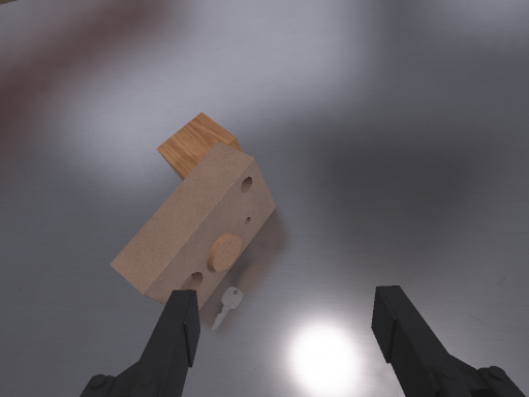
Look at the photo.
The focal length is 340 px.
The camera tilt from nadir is 35°.
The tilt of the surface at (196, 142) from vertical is 90°.
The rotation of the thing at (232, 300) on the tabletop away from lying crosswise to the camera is 56°.
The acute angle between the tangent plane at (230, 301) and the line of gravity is 89°.
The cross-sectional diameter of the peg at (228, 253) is 35 mm.
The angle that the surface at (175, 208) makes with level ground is 0°.
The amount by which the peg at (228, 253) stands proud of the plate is 7 mm.
